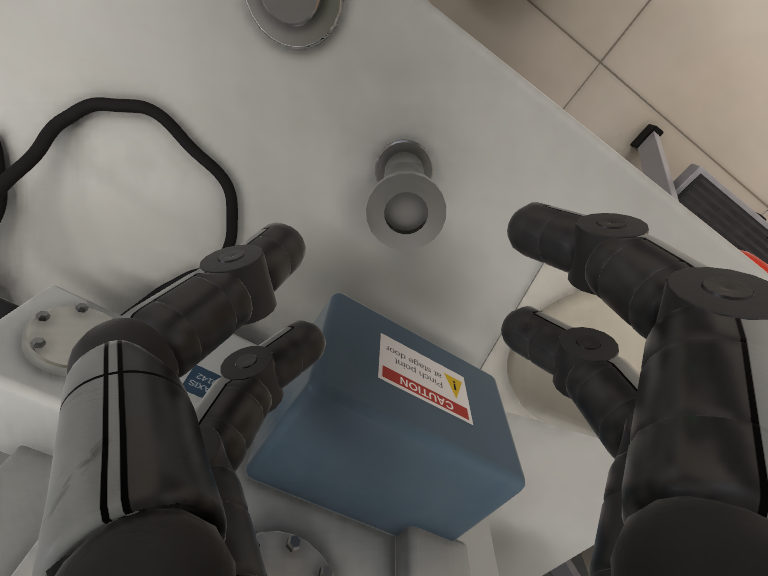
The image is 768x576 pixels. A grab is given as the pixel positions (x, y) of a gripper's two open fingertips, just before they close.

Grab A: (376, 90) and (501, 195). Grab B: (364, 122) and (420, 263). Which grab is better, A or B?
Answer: B

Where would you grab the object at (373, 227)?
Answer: [[351, 199], [460, 191]]

